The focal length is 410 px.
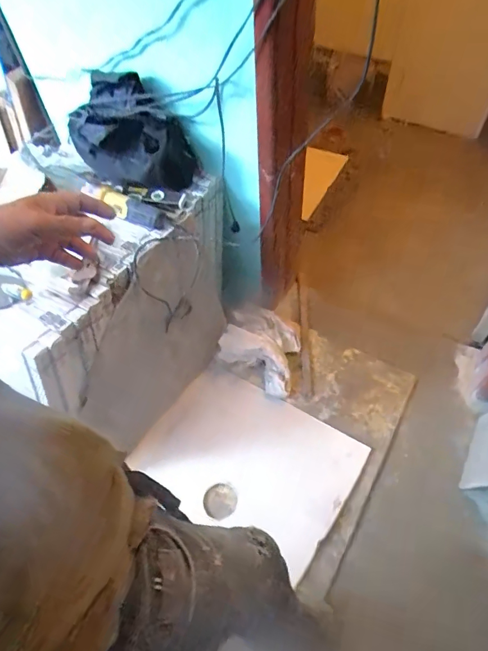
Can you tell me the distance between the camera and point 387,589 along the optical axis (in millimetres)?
1185

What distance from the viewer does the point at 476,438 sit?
1.29 metres

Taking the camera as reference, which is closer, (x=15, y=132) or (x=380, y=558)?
(x=380, y=558)

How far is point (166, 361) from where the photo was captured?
4.329ft

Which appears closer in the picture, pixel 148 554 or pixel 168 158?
pixel 148 554

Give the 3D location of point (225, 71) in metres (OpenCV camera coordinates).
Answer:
(-0.040, -0.562, 0.912)

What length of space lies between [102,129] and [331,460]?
117.7cm

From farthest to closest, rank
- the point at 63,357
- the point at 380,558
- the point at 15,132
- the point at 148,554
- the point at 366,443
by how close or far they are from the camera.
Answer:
the point at 15,132 > the point at 366,443 > the point at 380,558 > the point at 63,357 > the point at 148,554

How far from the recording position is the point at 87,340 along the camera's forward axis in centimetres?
104.8

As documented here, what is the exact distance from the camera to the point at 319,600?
1131 millimetres

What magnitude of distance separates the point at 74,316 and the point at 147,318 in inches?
8.95

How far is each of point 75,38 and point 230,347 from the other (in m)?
1.01

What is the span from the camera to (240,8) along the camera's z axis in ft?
2.55

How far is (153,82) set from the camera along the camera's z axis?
1.08 metres

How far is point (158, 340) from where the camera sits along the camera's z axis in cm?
125.9

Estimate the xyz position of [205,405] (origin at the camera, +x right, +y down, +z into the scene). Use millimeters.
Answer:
(-133, 274, 1420)

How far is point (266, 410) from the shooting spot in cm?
141.2

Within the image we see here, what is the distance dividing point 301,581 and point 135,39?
1503 mm

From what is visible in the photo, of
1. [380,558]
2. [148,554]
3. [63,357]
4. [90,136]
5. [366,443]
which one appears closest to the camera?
[148,554]

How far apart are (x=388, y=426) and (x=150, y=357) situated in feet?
2.63

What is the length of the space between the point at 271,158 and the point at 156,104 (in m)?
0.33

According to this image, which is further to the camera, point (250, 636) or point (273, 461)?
point (273, 461)

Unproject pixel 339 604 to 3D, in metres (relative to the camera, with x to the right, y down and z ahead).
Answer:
(0.272, 0.797, 1.179)
